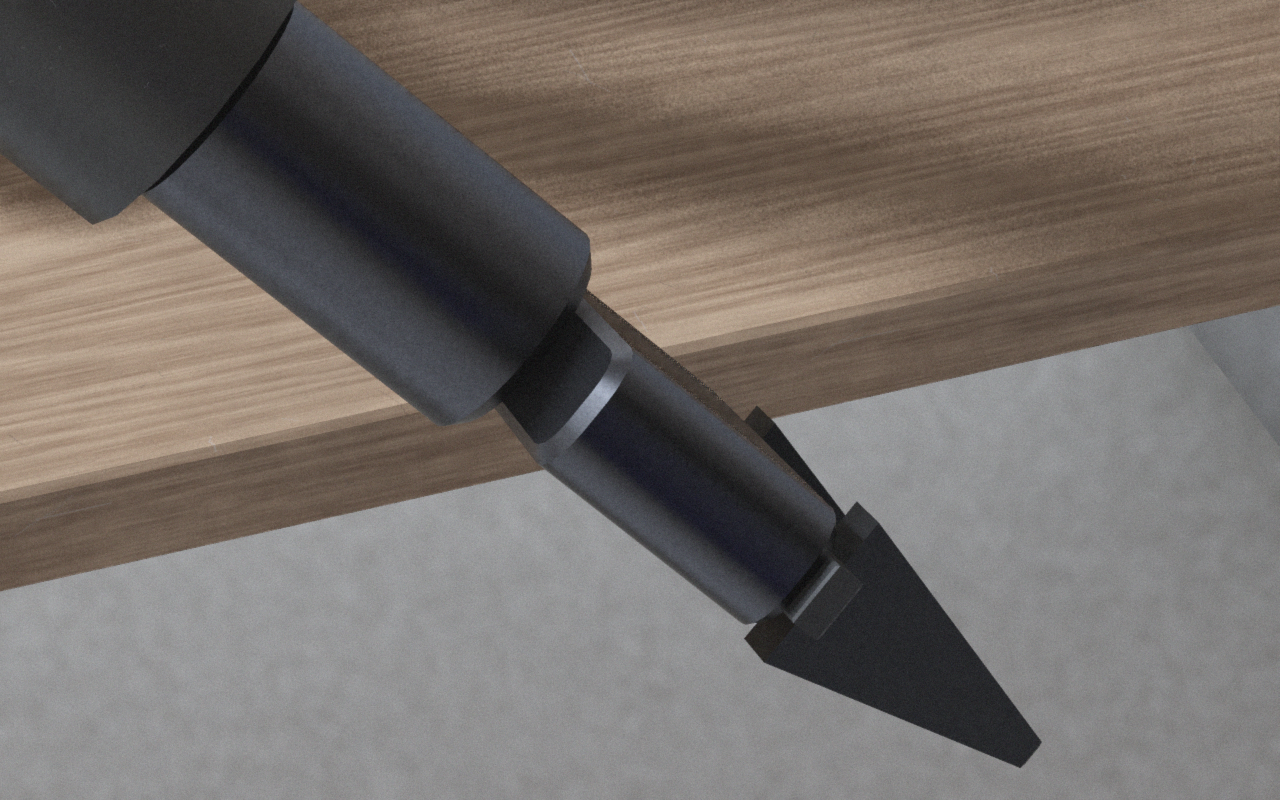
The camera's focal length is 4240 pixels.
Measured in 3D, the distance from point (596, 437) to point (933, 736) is 1465 mm.
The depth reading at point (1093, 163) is 1112 mm.
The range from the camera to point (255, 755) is 2136 mm.
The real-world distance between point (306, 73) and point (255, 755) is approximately 1457 mm.
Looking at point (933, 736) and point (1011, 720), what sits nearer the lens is point (1011, 720).
